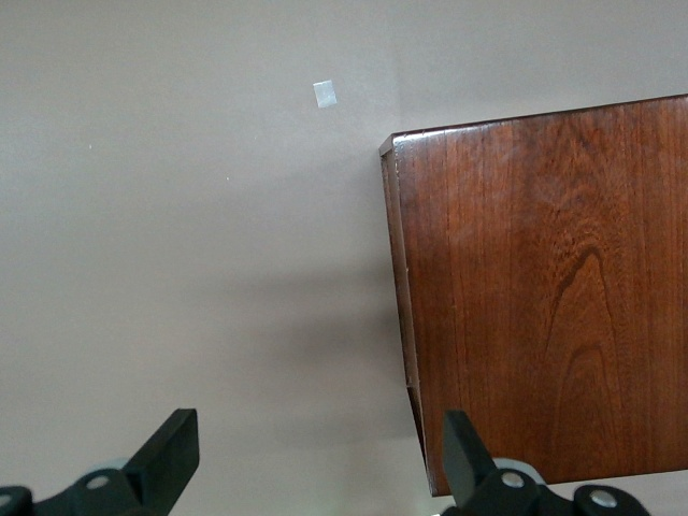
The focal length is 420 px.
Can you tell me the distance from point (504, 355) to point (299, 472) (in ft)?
1.361

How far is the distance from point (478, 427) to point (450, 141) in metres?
0.260

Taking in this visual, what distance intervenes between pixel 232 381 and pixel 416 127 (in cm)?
43.6

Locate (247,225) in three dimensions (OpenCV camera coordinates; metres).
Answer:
(-0.133, -0.050, 0.559)

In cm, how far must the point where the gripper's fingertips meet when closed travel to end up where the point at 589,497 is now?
9.6

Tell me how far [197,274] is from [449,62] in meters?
0.431

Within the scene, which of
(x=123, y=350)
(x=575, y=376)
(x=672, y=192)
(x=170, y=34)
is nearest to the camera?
(x=672, y=192)

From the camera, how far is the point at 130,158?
54.2cm

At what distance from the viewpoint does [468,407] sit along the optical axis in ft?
1.258

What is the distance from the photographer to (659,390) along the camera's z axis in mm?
378

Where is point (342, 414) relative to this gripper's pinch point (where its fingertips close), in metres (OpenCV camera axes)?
(0.003, 0.162, 0.450)

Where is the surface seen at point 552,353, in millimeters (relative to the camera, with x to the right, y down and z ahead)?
(183, 81, 371)

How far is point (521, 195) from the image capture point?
343mm

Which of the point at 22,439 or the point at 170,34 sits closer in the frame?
the point at 170,34

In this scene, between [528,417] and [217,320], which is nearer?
[528,417]

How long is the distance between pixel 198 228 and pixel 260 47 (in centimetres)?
24.4

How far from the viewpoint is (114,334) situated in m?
0.593

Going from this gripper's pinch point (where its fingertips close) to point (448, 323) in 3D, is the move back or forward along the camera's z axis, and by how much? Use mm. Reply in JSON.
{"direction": "forward", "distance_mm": 202}

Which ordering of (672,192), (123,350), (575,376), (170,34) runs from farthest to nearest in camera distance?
(123,350) > (170,34) > (575,376) > (672,192)

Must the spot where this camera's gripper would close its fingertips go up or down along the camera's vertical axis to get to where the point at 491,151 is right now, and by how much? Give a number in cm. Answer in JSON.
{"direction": "up", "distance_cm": 15.2}

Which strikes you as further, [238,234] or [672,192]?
[238,234]

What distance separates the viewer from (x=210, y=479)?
0.640 metres

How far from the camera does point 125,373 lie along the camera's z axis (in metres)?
0.605

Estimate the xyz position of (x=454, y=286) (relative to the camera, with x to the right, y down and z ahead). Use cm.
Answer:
(9.2, 2.1, 35.9)

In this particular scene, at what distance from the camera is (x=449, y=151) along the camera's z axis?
0.336 metres

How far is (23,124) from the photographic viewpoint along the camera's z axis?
0.535 metres

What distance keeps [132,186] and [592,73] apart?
1.994 feet
